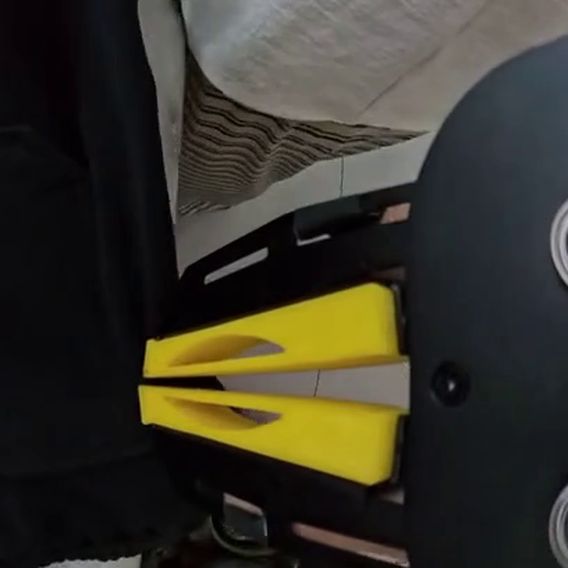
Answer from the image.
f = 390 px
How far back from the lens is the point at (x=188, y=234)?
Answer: 103.0 cm
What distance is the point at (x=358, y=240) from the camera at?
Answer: 7.7 cm
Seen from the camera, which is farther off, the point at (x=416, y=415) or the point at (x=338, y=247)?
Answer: the point at (x=338, y=247)
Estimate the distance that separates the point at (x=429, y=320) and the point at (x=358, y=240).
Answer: 2.3 cm
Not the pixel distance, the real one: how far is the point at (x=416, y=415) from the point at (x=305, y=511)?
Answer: 3.1 cm
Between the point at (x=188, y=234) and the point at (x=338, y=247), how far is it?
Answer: 99.3 cm
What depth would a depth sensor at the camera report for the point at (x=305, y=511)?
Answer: 7.0 cm
